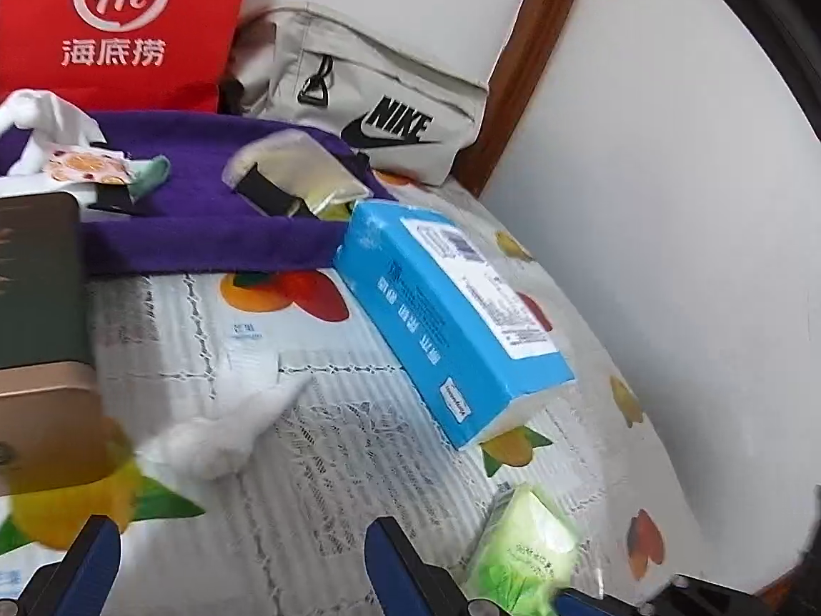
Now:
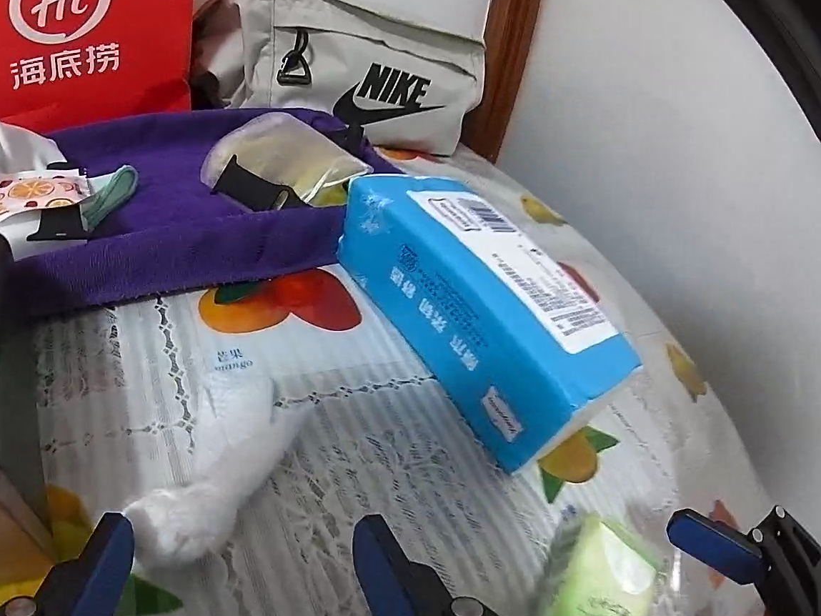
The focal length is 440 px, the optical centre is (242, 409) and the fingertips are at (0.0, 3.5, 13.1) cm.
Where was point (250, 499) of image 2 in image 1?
[258, 437]
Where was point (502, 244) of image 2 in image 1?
[471, 270]
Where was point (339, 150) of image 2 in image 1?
[346, 173]
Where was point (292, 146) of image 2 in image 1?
[307, 163]
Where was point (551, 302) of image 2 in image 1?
[504, 320]
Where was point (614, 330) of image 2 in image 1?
[554, 349]
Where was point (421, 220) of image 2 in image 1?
[409, 243]
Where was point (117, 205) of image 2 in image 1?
[151, 189]
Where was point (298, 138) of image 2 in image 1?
[312, 157]
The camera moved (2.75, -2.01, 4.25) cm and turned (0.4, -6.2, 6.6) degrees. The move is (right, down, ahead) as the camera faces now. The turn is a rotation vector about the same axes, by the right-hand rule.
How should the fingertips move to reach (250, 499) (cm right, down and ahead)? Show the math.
Same point in image 1: (258, 437)
Lens distortion: small
With the camera's turn undone = (258, 437) rotated by (-0.4, 6.2, -6.6) degrees = (309, 436)
Shift in y = 436 - 499 = -63 px
Pixels from centre = 436 - 409 = 27 px
Depth = (focal length * move down - pixels from centre * move ahead) / shift = (440 * (-2.01) - 27 * 4.25) / (-63) = (-884.4 - 114.75) / (-63) = -999.15 / (-63) = 15.9 cm
Right of the camera = (x - centre x) * depth / focal length = (250 - 242) * 15.9 / 440 = 0.3 cm
Down from the camera = (y - centre y) * depth / focal length = (499 - 409) * 15.9 / 440 = 3.3 cm
From the fingertips = (right, down, depth) - fingertips = (0.3, 3.3, 15.9) - (0.0, 3.5, 13.1) = (0.3, -0.2, 2.8) cm
Between the fingers? no
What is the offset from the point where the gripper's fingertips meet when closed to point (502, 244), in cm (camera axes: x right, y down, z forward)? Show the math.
Same point in image 1: (471, 270)
Lens distortion: too large to triangulate
Depth ~ 17.5 cm
Right of the camera ~ 12.6 cm
Down from the camera ~ -8.1 cm
From the fingertips = (right, down, depth) - fingertips = (12.6, -8.1, 17.5) - (0.0, 3.5, 13.1) = (12.6, -11.6, 4.4) cm
Between the fingers? no
